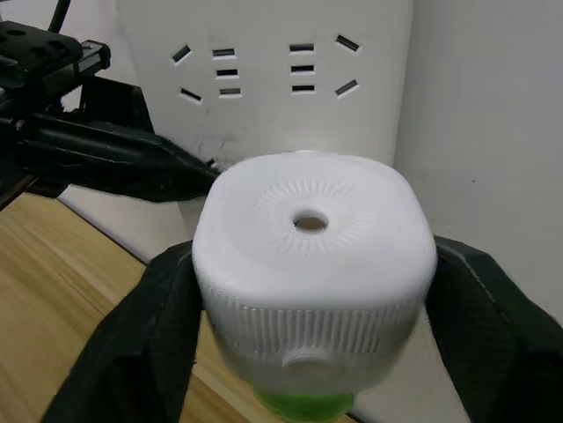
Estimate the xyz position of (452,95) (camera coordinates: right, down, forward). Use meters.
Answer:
(0.061, -0.042, 0.123)

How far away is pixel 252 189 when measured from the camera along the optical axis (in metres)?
0.092

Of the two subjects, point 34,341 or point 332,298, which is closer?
point 332,298

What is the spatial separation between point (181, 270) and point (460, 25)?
0.113 metres

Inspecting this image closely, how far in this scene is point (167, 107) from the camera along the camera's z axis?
0.392 ft

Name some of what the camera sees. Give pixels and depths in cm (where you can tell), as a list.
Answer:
- white power strip (264,80): 10.9 cm
- mosquito repellent heater (312,246): 7.5 cm
- wooden table (53,283): 39.4 cm
- wall (484,115)

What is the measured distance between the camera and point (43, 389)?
1.015ft

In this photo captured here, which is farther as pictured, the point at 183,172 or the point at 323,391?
the point at 183,172

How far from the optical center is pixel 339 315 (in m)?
0.069

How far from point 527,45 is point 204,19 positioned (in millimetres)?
100

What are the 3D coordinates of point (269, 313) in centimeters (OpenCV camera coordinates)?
(-0.3, 2.0, 6.9)

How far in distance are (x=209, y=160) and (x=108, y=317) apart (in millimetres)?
76

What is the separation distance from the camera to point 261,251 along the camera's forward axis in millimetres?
73

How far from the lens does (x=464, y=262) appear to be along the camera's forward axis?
7.8cm

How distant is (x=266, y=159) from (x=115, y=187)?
0.062m

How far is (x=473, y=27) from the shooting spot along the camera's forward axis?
10.9cm

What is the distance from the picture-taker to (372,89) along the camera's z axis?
108mm

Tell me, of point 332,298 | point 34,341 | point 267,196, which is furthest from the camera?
point 34,341
